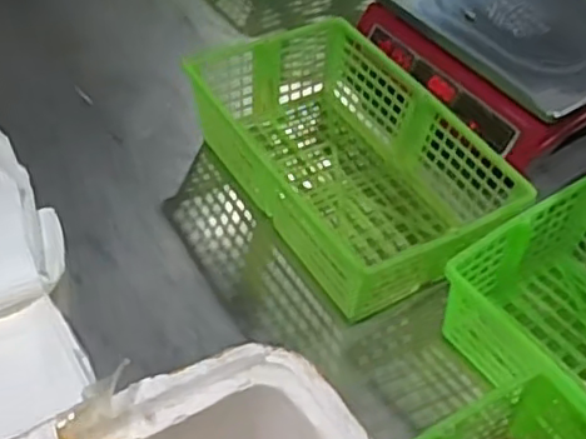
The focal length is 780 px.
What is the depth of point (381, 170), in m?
0.796
